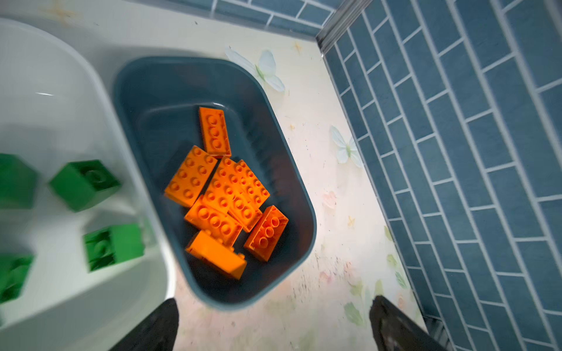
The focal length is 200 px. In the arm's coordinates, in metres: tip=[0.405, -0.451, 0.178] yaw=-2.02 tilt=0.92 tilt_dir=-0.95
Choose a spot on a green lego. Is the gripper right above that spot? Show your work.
Green lego: at (82, 183)
Where the gripper would land: (194, 279)
Offset right in the image ≈ -0.106 m
Offset up in the image ≈ 0.080 m
Image right, in the arm's axes = (cos(yaw), sin(yaw)) = (cos(-2.02), sin(-2.02)) = (-0.434, -0.901)
Image up, in the arm's axes = (-sin(yaw), cos(yaw)) = (0.901, -0.434)
Move = offset right * image right + offset up * image up = -0.106 * (-0.434, -0.901) + 0.080 * (0.901, -0.434) = (0.118, 0.061) m
New position = tip + move = (0.405, -0.451) + (0.118, 0.061) = (0.523, -0.390) m
Length of the move = sqrt(0.118^2 + 0.061^2) = 0.133 m
Lined up (within 0.02 m)? 0.133 >= 0.02, so no
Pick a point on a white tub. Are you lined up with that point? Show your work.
White tub: at (77, 309)
Where the gripper would land: (194, 279)
Offset right in the image ≈ -0.096 m
Offset up in the image ≈ -0.016 m
Image right, in the arm's axes = (cos(yaw), sin(yaw)) = (cos(-2.02), sin(-2.02)) = (-0.434, -0.901)
Image up, in the arm's axes = (-sin(yaw), cos(yaw)) = (0.901, -0.434)
Move = offset right * image right + offset up * image up = -0.096 * (-0.434, -0.901) + (-0.016) * (0.901, -0.434) = (0.027, 0.093) m
New position = tip + move = (0.405, -0.451) + (0.027, 0.093) = (0.432, -0.358) m
Length of the move = sqrt(0.027^2 + 0.093^2) = 0.097 m
Lined up (within 0.02 m)? 0.097 >= 0.02, so no
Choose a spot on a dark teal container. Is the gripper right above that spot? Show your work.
Dark teal container: at (162, 88)
Where the gripper would land: (194, 279)
Offset right in the image ≈ -0.062 m
Offset up in the image ≈ 0.190 m
Image right, in the arm's axes = (cos(yaw), sin(yaw)) = (cos(-2.02), sin(-2.02)) = (-0.434, -0.901)
Image up, in the arm's axes = (-sin(yaw), cos(yaw)) = (0.901, -0.434)
Move = offset right * image right + offset up * image up = -0.062 * (-0.434, -0.901) + 0.190 * (0.901, -0.434) = (0.198, -0.027) m
New position = tip + move = (0.405, -0.451) + (0.198, -0.027) = (0.603, -0.478) m
Length of the move = sqrt(0.198^2 + (-0.027)^2) = 0.200 m
Lined up (within 0.02 m)? 0.200 >= 0.02, so no
